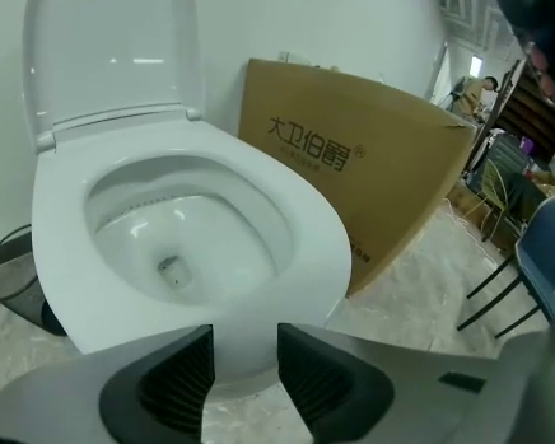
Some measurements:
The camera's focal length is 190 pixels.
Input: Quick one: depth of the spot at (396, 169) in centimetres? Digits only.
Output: 47.7
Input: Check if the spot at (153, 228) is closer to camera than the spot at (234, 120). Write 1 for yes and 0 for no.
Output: 1
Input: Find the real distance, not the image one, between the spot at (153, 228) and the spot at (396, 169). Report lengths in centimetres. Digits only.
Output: 62.8
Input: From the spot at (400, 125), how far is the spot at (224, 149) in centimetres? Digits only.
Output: 43.3
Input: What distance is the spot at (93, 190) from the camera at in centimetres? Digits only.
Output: 22.1
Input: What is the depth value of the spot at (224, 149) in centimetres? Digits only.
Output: 34.7
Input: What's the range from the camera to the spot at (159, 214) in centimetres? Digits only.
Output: 40.4
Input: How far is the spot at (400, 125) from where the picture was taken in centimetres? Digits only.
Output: 43.4
